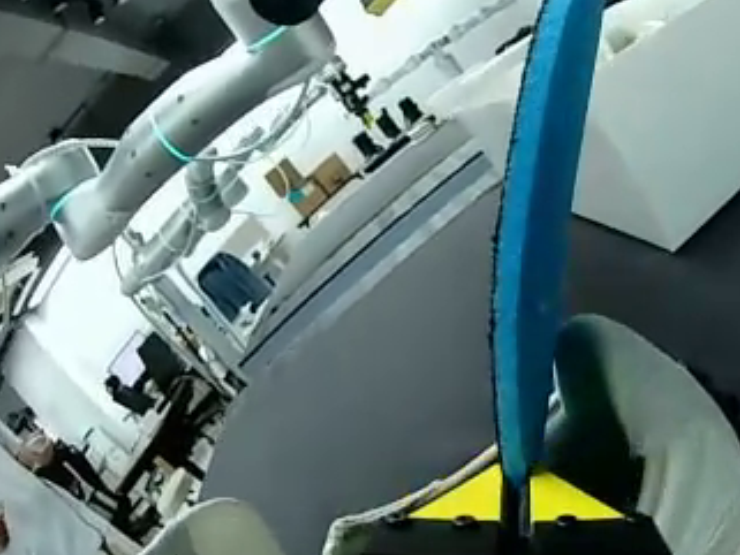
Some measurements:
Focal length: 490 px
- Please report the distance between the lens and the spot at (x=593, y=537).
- 0.070 m
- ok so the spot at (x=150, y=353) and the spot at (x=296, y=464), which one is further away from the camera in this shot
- the spot at (x=150, y=353)
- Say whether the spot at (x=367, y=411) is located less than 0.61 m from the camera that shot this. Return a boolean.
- true
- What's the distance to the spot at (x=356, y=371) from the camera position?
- 0.568 m
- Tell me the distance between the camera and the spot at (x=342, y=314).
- 0.810 m
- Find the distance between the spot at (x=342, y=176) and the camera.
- 4.353 m
